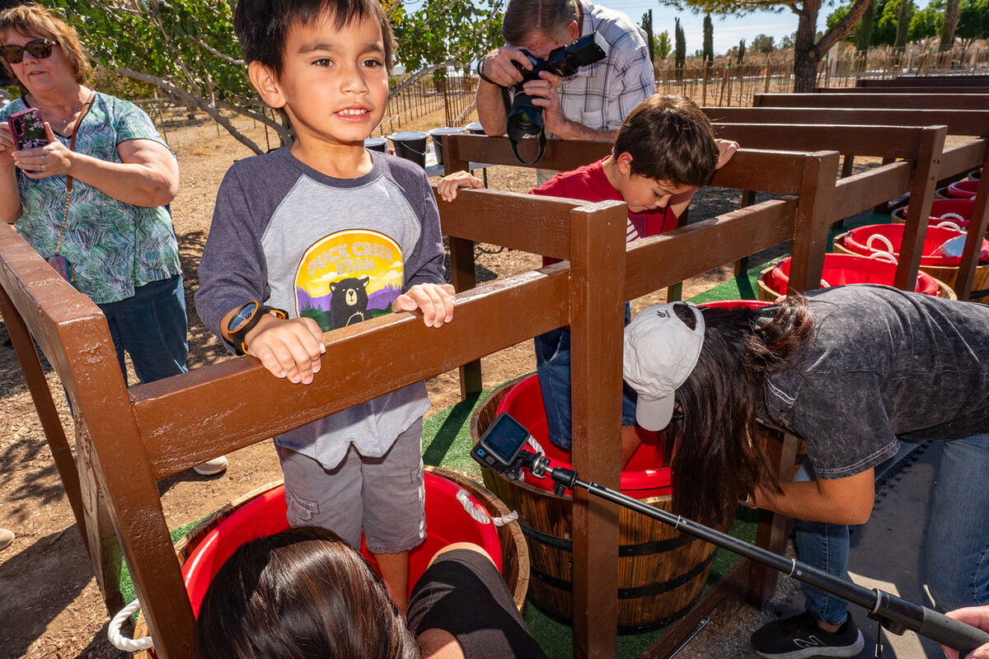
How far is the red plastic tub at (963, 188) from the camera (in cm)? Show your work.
Opposite edges: (946, 188), (977, 189)
True size ≈ 28.4 cm
Size in the image = √((977 - 946)² + (189 - 188)²) = 31 px
Focal length ≈ 640 px
Distance from the camera = focal length · true size / size in the image = 640 · 28.4 / 31 = 586.3 cm
